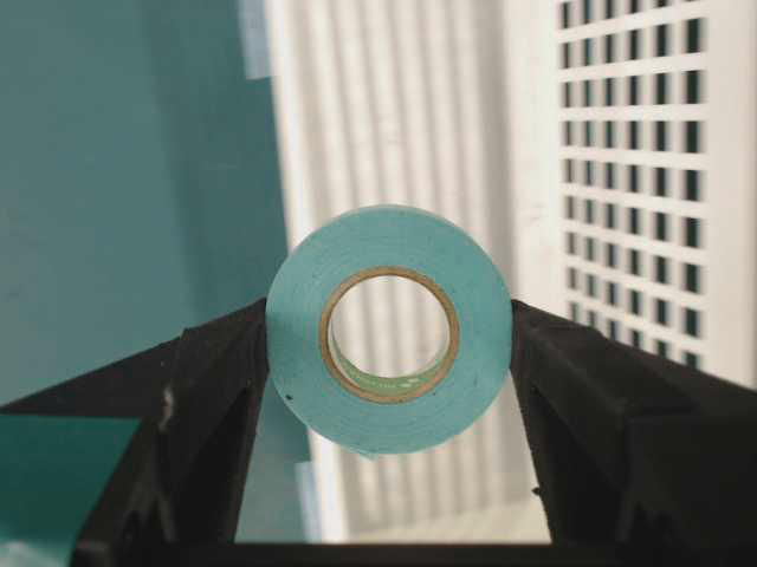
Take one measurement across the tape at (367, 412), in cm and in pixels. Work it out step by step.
Physical size ≈ 5.1 cm
Edge pixels: (389, 206), (389, 453)
Apparent size = 453 - 206 = 247 px
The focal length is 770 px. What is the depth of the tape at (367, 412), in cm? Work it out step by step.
Depth = focal length * physical size / apparent size = 770 * 5.1 / 247 = 15.9 cm
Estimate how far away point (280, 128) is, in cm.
32.0
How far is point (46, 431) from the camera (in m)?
0.082
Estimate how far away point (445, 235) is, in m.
0.155
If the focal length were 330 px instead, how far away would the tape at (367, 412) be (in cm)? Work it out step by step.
Depth = focal length * physical size / apparent size = 330 * 5.1 / 247 = 6.8 cm
